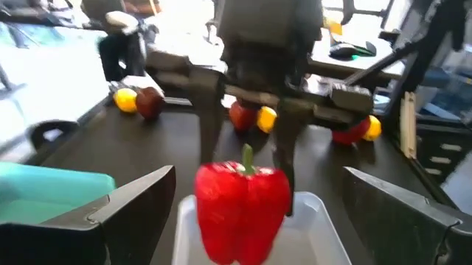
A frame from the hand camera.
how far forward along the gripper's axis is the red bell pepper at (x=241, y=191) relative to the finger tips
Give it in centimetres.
~2.0 cm
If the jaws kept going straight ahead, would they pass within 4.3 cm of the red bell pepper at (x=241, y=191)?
Yep
